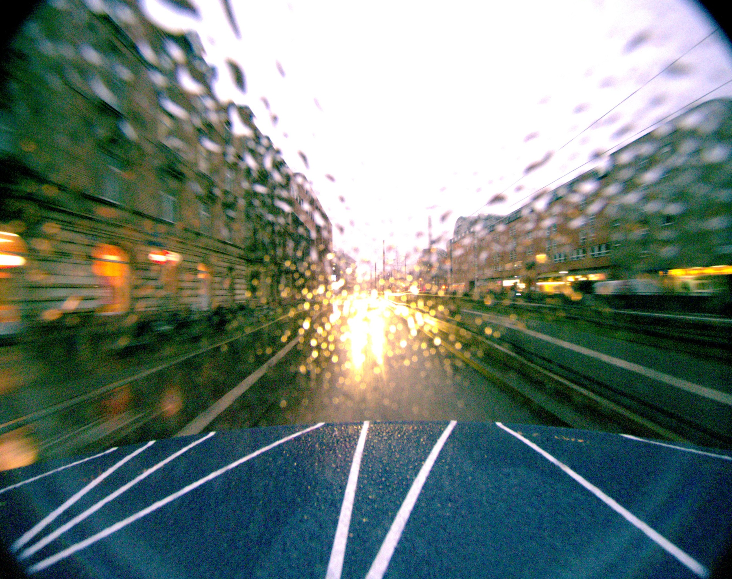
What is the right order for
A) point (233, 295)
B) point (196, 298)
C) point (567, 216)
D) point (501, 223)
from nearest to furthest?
point (196, 298)
point (233, 295)
point (567, 216)
point (501, 223)

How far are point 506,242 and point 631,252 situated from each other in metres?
31.6

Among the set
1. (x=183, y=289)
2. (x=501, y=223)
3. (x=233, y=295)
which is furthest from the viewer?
(x=501, y=223)

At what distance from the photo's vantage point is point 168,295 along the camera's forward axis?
1394cm

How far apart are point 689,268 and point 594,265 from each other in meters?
9.37

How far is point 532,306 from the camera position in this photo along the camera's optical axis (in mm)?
18056

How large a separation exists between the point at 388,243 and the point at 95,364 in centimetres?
3928

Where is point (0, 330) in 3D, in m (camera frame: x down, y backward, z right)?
(1.18, -7.96, -11.36)

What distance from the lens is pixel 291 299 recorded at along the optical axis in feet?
111

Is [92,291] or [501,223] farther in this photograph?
[501,223]

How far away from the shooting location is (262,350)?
7.80 m

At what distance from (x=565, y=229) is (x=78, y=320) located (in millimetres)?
57869

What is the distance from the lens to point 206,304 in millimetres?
17313

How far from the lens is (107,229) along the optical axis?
1034cm

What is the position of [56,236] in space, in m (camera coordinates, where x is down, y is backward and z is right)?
(-1.88, -8.65, -10.48)

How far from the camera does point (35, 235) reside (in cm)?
823

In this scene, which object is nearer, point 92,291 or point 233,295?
point 92,291

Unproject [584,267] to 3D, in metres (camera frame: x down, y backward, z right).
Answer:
(-3.86, -40.62, 34.26)

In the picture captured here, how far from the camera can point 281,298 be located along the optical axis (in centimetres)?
2980

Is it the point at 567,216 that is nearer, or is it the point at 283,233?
the point at 283,233

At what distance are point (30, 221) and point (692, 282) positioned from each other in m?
49.5

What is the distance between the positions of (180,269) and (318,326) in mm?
8641

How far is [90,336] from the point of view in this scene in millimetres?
9544
